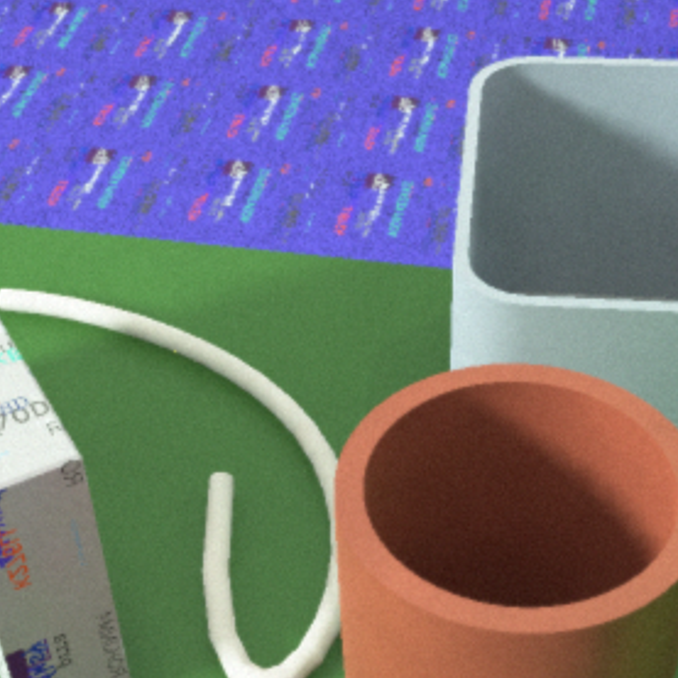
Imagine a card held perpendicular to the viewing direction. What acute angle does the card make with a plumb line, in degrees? approximately 40°
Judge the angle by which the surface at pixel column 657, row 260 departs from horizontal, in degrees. approximately 90°
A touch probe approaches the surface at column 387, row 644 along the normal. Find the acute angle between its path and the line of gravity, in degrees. approximately 90°
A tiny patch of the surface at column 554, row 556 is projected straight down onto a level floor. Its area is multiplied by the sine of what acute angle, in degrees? approximately 1°
